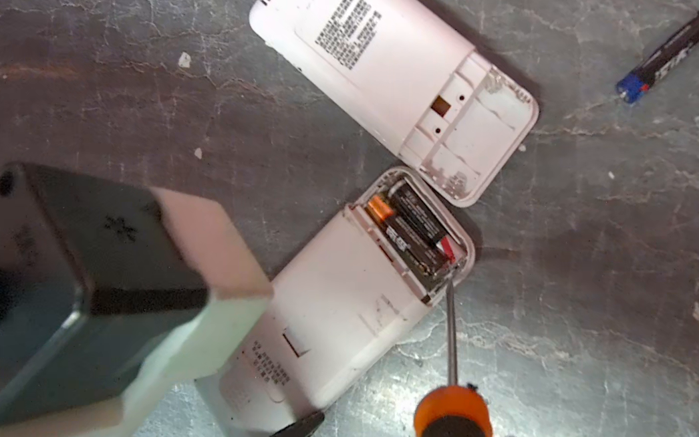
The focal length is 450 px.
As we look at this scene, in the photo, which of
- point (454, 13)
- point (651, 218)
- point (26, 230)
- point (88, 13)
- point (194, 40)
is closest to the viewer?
point (26, 230)

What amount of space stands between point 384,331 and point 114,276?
0.401ft

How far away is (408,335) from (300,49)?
12.7cm

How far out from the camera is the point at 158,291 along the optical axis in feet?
0.279

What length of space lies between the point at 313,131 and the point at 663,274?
165 mm

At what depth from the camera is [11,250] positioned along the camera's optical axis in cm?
8.8

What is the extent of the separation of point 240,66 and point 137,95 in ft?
0.189

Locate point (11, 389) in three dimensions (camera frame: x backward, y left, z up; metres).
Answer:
(-0.085, 0.052, -0.025)

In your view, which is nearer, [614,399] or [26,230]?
[26,230]

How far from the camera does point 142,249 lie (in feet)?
0.295

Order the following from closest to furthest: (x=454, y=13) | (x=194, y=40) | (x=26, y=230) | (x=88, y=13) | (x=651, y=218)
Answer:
1. (x=26, y=230)
2. (x=651, y=218)
3. (x=454, y=13)
4. (x=194, y=40)
5. (x=88, y=13)

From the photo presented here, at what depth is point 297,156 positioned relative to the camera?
0.222 meters

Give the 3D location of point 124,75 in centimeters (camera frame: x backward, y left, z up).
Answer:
(-25.7, 10.9, 6.8)

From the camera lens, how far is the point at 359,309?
0.631 feet

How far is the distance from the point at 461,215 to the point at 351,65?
76 mm

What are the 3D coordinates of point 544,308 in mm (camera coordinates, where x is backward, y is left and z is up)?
(-180, -83, -36)

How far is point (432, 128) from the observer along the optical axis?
183 mm

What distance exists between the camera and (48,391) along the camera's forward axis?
0.291ft

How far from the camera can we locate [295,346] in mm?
205

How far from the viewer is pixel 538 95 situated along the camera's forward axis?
0.594 feet

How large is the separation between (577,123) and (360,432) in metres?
0.161

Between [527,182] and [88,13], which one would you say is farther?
[88,13]

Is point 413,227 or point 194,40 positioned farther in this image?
point 194,40
